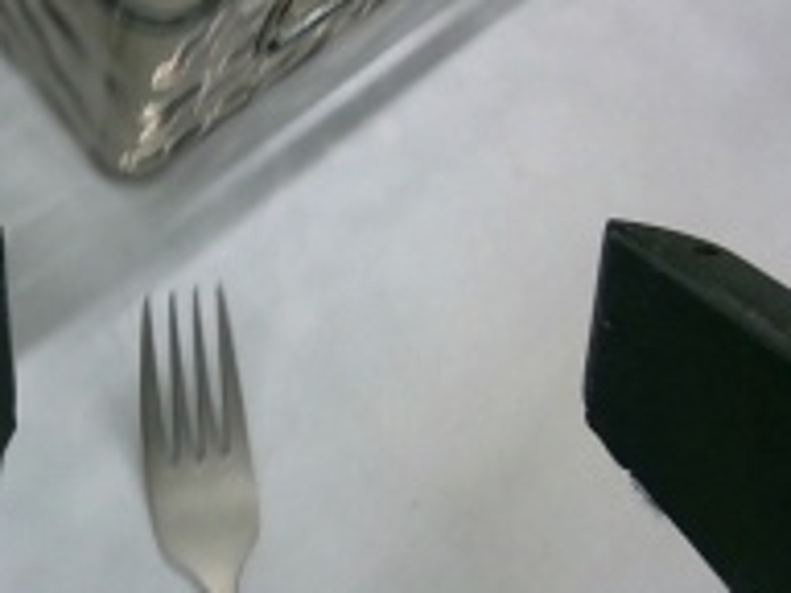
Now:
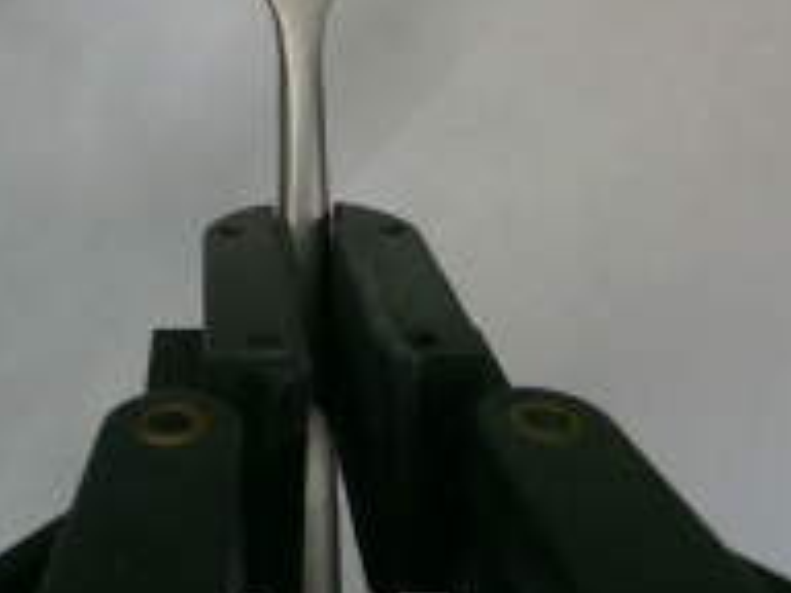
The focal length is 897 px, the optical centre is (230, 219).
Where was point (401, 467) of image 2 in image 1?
on the gripper
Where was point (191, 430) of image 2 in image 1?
on the gripper
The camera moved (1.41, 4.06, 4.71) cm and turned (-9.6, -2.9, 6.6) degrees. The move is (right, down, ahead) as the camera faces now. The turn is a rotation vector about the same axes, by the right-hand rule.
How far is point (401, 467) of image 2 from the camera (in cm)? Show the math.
Match in image 1: it moves with the camera, so can't triangulate
Depth ≈ 7.2 cm
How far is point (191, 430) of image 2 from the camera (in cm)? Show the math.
Match in image 1: it moves with the camera, so can't triangulate
Depth ≈ 6.7 cm
